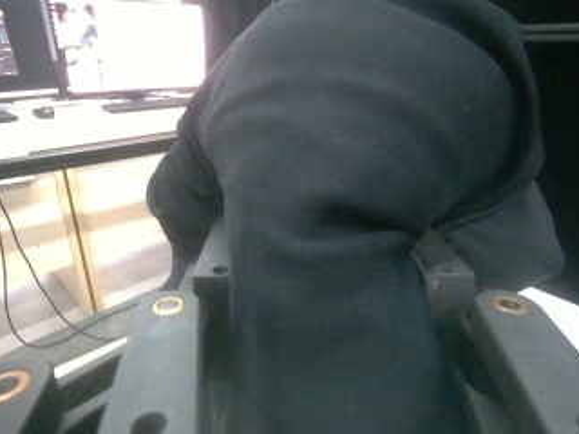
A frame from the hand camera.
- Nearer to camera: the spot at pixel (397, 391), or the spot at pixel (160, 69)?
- The spot at pixel (397, 391), I think.
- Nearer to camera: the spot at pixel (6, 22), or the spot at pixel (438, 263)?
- The spot at pixel (438, 263), I think.
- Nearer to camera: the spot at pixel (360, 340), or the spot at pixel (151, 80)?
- The spot at pixel (360, 340), I think.
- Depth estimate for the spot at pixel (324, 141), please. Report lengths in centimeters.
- 7.7 cm.
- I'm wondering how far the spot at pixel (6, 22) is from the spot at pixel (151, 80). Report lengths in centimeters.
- Roughly 51.6 cm in a straight line.
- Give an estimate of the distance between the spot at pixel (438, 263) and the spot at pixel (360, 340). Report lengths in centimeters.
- Around 2.4 cm, point to point.
